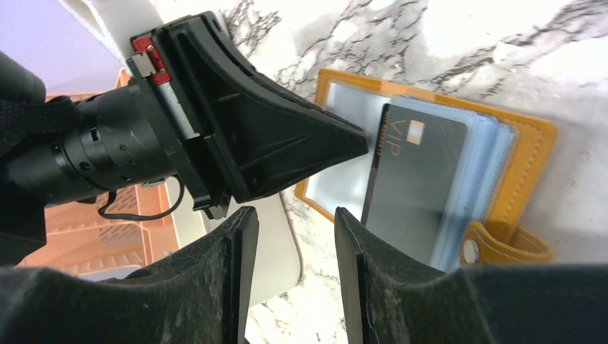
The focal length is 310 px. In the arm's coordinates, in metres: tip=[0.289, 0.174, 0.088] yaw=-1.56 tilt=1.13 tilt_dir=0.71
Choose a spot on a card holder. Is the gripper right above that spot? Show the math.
Card holder: pixel (535, 129)
Going straight down, the gripper lands at: (377, 199)
Error right in the image: about 0.074 m
Error up in the image: about 0.038 m
Image right, in the arm's axes = (cos(yaw), sin(yaw)) = (cos(-1.56), sin(-1.56)) = (0.011, -1.000)
Image up, in the arm's axes = (-sin(yaw), cos(yaw)) = (1.000, 0.011)
Move = error right * image right + error up * image up = 0.074 * (0.011, -1.000) + 0.038 * (1.000, 0.011) = (0.039, -0.074) m
New position = tip + move = (0.289, 0.174) + (0.039, -0.074) = (0.328, 0.100) m
Length of the move = sqrt(0.039^2 + (-0.074)^2) = 0.084 m
Lined up (within 0.02 m)? 0.084 >= 0.02, so no
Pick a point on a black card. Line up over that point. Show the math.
Black card: pixel (421, 137)
Going straight down, the gripper lands at: (377, 199)
Error right in the image: about 0.030 m
Error up in the image: about 0.035 m
Image right, in the arm's axes = (cos(yaw), sin(yaw)) = (cos(-1.56), sin(-1.56)) = (0.011, -1.000)
Image up, in the arm's axes = (-sin(yaw), cos(yaw)) = (1.000, 0.011)
Move = error right * image right + error up * image up = 0.030 * (0.011, -1.000) + 0.035 * (1.000, 0.011) = (0.035, -0.030) m
New position = tip + move = (0.289, 0.174) + (0.035, -0.030) = (0.324, 0.144) m
Length of the move = sqrt(0.035^2 + (-0.030)^2) = 0.046 m
Lined up before moving (within 0.02 m)? 0.046 >= 0.02, so no
